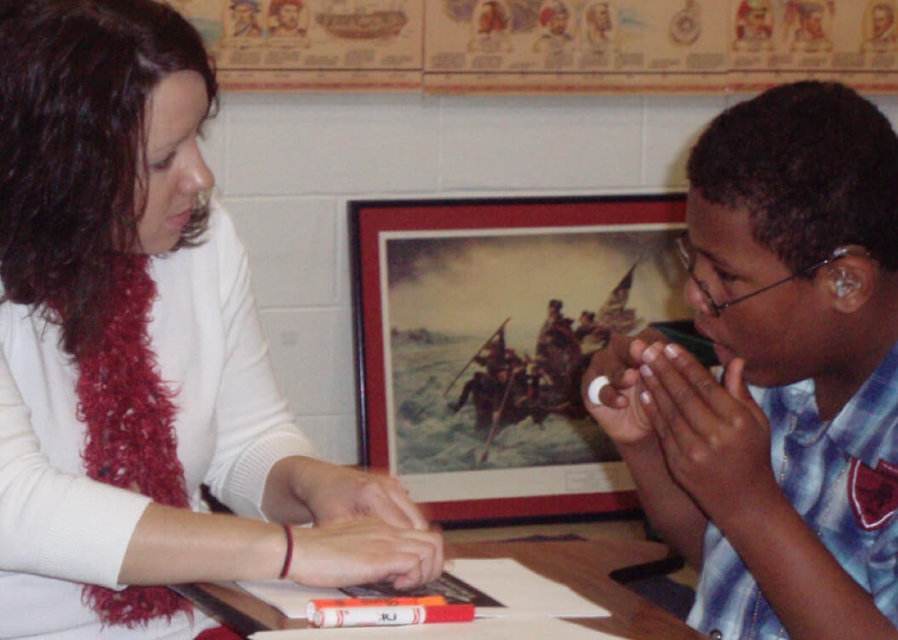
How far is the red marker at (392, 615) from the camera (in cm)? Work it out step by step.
Edges: (309, 617), (474, 613)
True span parallel to the image plane ≈ 20.6 cm
Span in the image = √((474 - 309)² + (617 - 613)²) = 165 px
Focal length ≈ 2250 px
Distance from the camera = focal length × true span / span in the image = 2250 × 20.6 / 165 = 280.9 cm
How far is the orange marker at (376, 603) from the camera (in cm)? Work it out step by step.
Edges: (306, 612), (442, 597)
True span parallel to the image plane ≈ 17.3 cm
Span in the image = √((442 - 306)² + (612 - 597)²) = 137 px
Distance from the camera = focal length × true span / span in the image = 2250 × 17.3 / 137 = 284.1 cm
